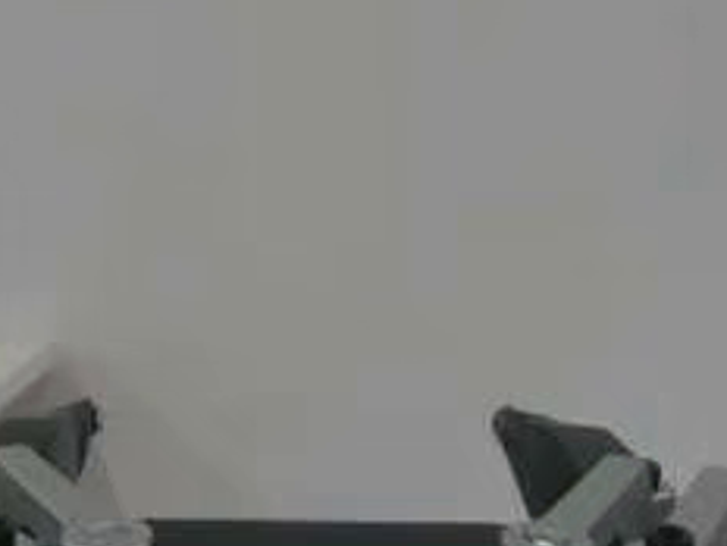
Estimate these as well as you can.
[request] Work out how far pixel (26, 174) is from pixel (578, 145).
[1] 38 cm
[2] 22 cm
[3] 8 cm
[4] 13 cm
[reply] [1] 38 cm
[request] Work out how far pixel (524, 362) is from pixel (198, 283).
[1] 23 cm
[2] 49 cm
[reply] [1] 23 cm
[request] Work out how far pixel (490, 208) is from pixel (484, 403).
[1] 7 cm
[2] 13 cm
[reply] [2] 13 cm
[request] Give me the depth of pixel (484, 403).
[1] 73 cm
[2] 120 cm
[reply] [1] 73 cm
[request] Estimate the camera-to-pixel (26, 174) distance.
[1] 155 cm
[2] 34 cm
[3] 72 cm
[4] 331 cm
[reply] [3] 72 cm
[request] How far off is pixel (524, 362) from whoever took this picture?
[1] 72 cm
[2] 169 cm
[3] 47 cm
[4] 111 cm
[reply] [1] 72 cm
